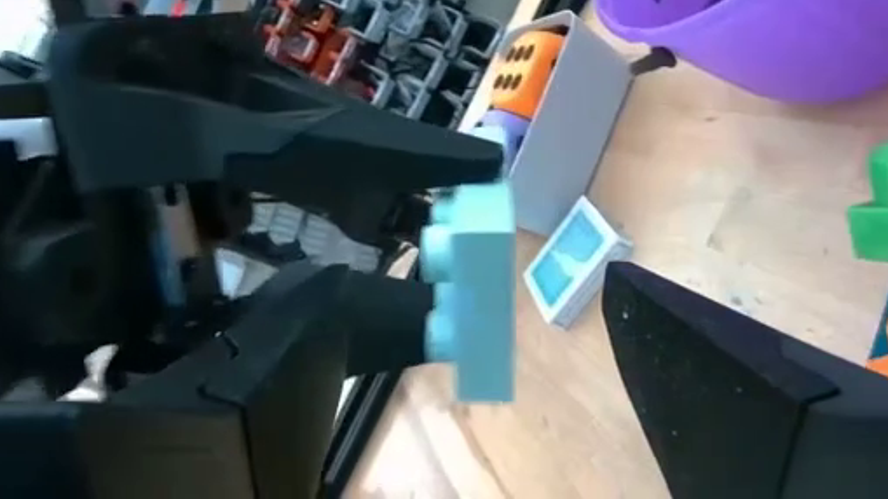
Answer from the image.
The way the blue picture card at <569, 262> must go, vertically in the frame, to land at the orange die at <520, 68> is up.
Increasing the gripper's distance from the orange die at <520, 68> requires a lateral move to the left.
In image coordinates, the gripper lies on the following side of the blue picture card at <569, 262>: left.
